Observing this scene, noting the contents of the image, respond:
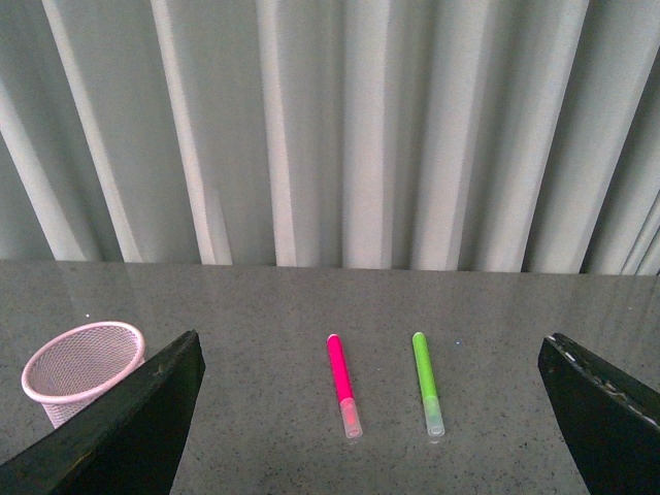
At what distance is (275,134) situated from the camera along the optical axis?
1.804ft

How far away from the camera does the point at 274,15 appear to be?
1.532 feet

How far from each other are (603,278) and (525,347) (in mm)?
234

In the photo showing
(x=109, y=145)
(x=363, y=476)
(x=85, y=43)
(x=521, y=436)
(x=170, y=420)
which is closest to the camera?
(x=170, y=420)

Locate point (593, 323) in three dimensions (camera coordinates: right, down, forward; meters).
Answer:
(0.345, 0.093, 0.534)

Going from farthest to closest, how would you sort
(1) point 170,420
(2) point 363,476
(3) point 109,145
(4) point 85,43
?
(3) point 109,145
(4) point 85,43
(2) point 363,476
(1) point 170,420

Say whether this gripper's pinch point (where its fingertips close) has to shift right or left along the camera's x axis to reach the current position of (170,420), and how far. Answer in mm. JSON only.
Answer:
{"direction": "left", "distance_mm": 41}

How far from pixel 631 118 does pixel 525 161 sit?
12.9cm

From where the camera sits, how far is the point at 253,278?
633mm

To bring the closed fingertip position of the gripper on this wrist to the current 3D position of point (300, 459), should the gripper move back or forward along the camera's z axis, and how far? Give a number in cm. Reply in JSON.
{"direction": "forward", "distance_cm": 26.7}

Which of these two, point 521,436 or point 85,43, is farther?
point 85,43

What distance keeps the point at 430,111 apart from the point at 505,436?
1.325ft

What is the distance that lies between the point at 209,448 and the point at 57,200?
463 millimetres

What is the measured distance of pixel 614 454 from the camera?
0.076 meters

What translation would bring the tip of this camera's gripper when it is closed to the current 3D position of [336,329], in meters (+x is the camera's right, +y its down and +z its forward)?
(0.000, 0.076, 0.424)

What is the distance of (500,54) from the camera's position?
0.520m

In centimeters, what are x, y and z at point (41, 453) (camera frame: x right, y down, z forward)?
(-4.4, 3.1, 6.3)

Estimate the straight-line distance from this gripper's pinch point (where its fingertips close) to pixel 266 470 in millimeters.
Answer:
315

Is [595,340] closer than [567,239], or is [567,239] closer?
[595,340]

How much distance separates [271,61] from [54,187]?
1.250ft

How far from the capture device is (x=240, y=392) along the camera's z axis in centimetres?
43.6

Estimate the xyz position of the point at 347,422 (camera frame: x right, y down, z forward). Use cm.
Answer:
(1.6, 16.3, 39.2)

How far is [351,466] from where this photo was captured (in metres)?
0.360

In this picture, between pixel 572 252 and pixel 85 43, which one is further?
pixel 572 252

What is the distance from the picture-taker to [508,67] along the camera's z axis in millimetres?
535

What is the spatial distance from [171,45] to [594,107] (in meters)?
0.529

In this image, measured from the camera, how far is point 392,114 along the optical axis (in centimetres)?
53.2
